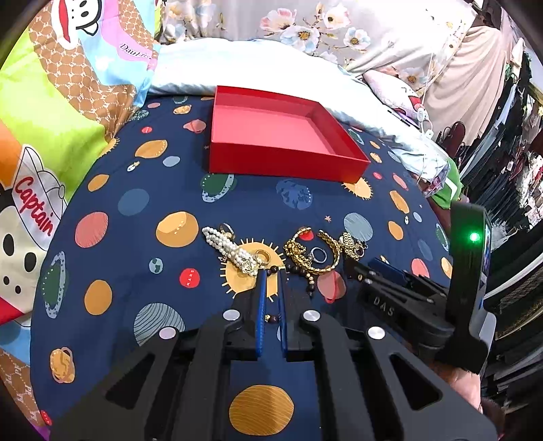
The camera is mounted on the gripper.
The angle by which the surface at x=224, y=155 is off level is 88 deg.
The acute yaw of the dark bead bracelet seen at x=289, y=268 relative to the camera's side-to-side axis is 46 deg.
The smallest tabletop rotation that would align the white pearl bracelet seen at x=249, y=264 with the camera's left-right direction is 22 deg.
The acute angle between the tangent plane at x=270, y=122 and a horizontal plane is 1 deg.
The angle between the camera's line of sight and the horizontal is 50 deg.
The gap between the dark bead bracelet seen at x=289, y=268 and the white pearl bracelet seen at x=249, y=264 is 2.3 centimeters.
